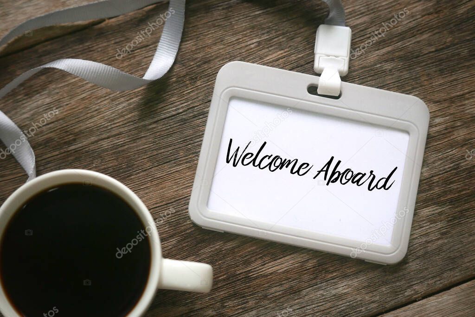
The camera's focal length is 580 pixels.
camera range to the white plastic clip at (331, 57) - 12.1 in
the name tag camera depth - 11.8 in
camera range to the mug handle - 10.0 in
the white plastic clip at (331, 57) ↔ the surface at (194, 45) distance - 2.9 in
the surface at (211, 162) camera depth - 11.8 in
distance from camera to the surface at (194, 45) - 12.3 in
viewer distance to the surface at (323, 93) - 11.9 in
